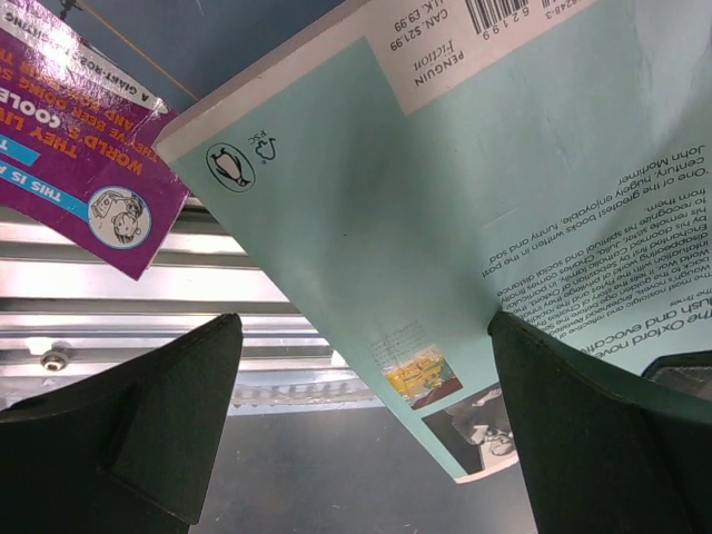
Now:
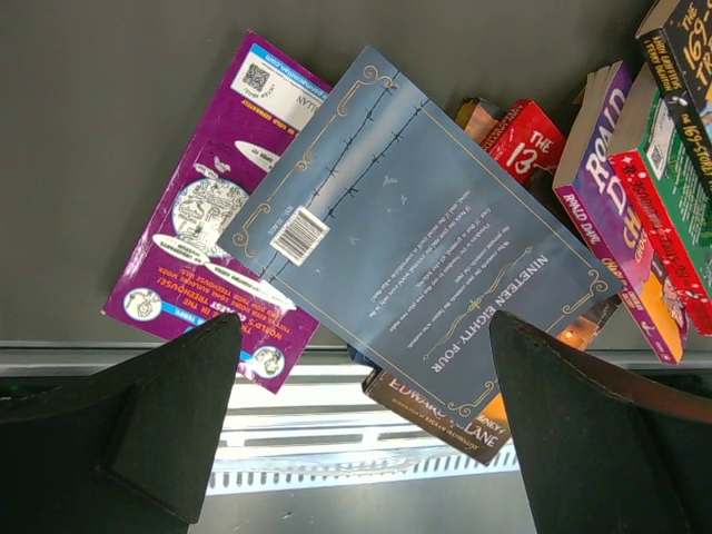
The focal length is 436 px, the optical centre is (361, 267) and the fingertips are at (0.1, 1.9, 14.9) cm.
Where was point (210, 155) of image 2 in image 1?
out of view
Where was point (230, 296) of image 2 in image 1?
[14, 66]
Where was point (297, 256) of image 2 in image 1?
out of view
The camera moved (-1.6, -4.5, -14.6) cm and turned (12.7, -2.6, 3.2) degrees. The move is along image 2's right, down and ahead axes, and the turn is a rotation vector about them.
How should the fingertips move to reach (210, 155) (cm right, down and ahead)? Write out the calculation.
Same point in image 1: out of view, so can't triangulate
Depth by eye ≈ 26.2 cm
Right of the camera = (x - centre x) · depth / focal length = (210 - 361) · 26.2 / 436 = -9.1 cm
Down from the camera = (y - centre y) · depth / focal length = (155 - 267) · 26.2 / 436 = -6.7 cm
From the fingertips = (right, down, depth) - fingertips = (-9.1, -6.7, 26.2) - (0.1, 1.9, 14.9) = (-9.2, -8.6, 11.3) cm
Would the fingertips close on that exact spot? no
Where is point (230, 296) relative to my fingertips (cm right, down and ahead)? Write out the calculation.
Same point in image 1: (14, 66)
Lens distortion: small
Corrected for the turn = (14, 66) rotated by (-12.7, 2.6, -3.2) degrees = (59, 195)
Parallax in x = 59 - 230 = -171 px
Pixels from centre = 59 - 361 = -302 px
Depth = (focal length · move right - pixels from centre · move ahead) / parallax = (436 · (-1.6) - (-302) · (-14.6)) / (-171) = (-697.6 - 4409.2) / (-171) = -5106.8 / (-171) = 29.9 cm
Right of the camera = (x - centre x) · depth / focal length = (230 - 361) · 29.9 / 436 = -9.0 cm
Down from the camera = (y - centre y) · depth / focal length = (296 - 267) · 29.9 / 436 = 2.0 cm
From the fingertips = (right, down, depth) - fingertips = (-9.0, 2.0, 29.9) - (0.1, 1.9, 14.9) = (-9.1, 0.1, 15.0) cm
Would the fingertips close on that exact spot? no
